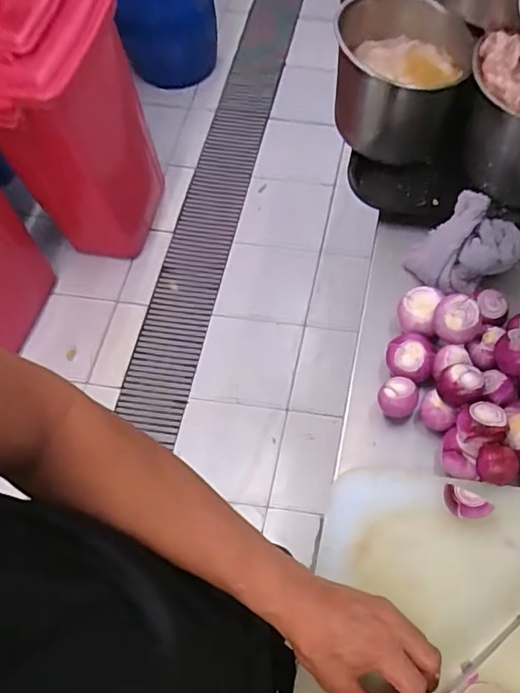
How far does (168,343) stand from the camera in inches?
70.56

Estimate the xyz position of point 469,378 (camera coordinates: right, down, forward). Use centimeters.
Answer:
(21.3, 3.5, 50.4)

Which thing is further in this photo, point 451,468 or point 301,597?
point 451,468

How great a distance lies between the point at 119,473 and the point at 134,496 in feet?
0.061

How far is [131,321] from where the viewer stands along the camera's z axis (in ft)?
5.952

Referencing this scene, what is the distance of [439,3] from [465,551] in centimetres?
66.6

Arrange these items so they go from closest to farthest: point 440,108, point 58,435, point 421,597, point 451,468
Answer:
point 58,435 → point 421,597 → point 451,468 → point 440,108

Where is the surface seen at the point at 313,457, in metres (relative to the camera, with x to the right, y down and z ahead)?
(0.153, 0.331, 1.461)

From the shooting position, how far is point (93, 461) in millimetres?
365

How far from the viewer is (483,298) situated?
581 millimetres

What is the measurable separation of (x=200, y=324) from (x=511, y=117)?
4.219ft

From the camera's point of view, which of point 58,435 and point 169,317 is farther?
point 169,317

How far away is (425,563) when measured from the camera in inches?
18.04

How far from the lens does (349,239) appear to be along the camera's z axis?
1785 millimetres

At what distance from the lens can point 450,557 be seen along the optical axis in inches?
17.86

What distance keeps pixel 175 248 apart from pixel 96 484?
171.9 cm

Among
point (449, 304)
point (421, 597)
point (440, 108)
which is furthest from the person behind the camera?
point (440, 108)

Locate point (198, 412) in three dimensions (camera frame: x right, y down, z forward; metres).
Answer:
(-0.175, 0.222, 1.631)

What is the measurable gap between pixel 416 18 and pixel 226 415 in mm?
1106

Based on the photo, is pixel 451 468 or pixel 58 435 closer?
pixel 58 435

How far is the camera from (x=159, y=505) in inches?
14.66

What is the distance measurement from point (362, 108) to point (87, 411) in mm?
553

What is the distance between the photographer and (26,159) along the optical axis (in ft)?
5.010
